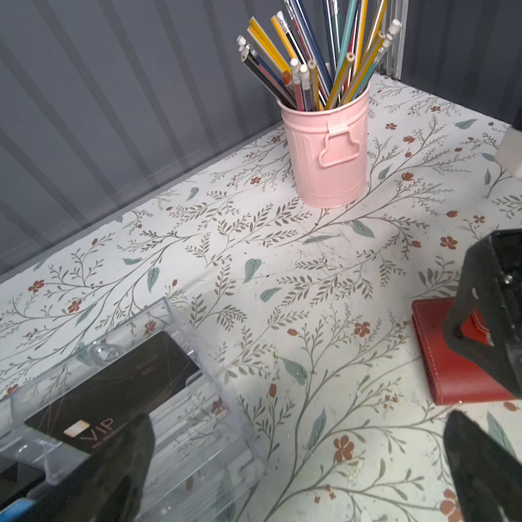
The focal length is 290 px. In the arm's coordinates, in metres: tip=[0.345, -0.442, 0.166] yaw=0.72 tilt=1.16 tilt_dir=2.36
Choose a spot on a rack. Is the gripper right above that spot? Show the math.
Rack: pixel (209, 407)
Spot straight below the gripper: (326, 479)
Gap right in the picture ≈ -0.095 m
Gap up in the picture ≈ 0.049 m
Picture right, in the arm's axes = (cos(yaw), sin(yaw)) = (cos(0.72), sin(0.72)) = (0.752, 0.659)
Picture up, in the arm's axes = (-sin(yaw), cos(yaw)) = (-0.659, 0.752)
Move = gap right * picture right + gap up * picture up = -0.095 * (0.752, 0.659) + 0.049 * (-0.659, 0.752) = (-0.104, -0.026) m
Goal = tip + move = (0.345, -0.442) + (-0.104, -0.026) = (0.241, -0.468) m
Length of the move = sqrt((-0.104)^2 + (-0.026)^2) = 0.107 m
Lined up (within 0.02 m)? 0.107 >= 0.02, so no
